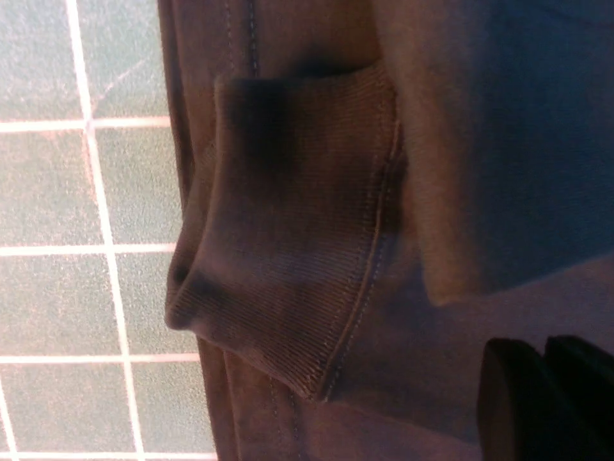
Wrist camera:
### How far away does the spot at pixel [410, 114] sit from the point where this was shot in centimeters? Digits only.
14.8

### Distance of the spot at pixel [313, 168] relative to the spot at pixel [455, 343] in centimeters? Digits only.
7.1

### depth from camera for the spot at pixel [236, 22]
Use centimeters. Digits only.
15.9

### Distance of the spot at pixel [313, 168] from the lens in centimeters? Digits only.
16.4

